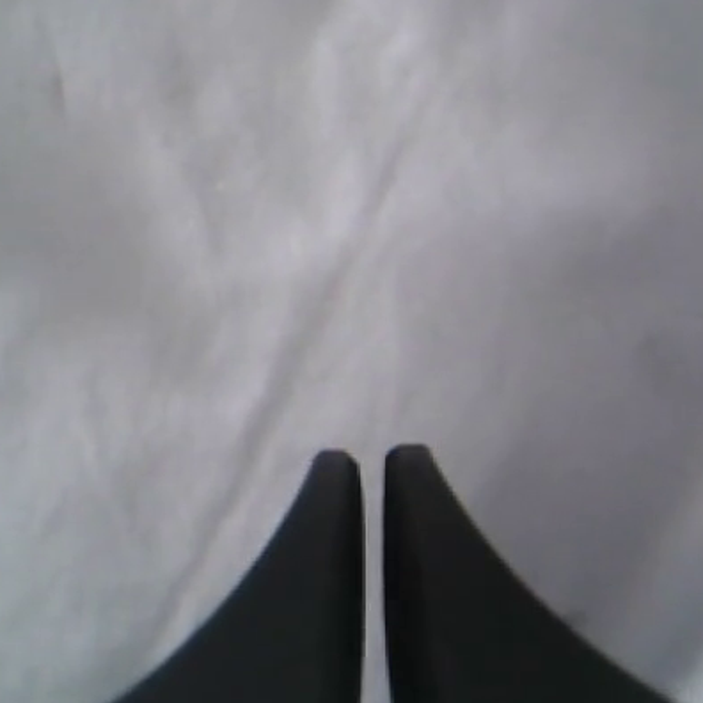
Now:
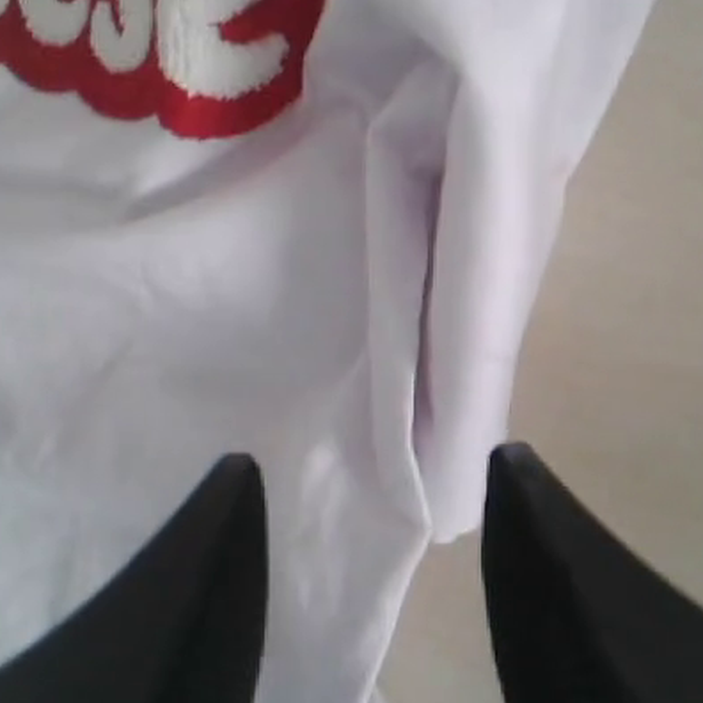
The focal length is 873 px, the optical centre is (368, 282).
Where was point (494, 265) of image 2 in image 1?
out of view
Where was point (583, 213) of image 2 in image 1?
out of view
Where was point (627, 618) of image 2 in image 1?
on the gripper
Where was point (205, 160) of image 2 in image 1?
out of view
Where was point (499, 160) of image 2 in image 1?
out of view
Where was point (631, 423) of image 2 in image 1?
out of view
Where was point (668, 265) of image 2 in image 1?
out of view
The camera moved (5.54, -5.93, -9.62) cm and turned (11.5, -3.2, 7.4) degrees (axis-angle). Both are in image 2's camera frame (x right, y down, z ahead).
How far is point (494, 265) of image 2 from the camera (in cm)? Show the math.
Same point in image 1: out of view, so can't triangulate
Depth ≈ 21.2 cm
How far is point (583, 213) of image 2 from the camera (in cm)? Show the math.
Same point in image 1: out of view, so can't triangulate
Depth ≈ 21.1 cm
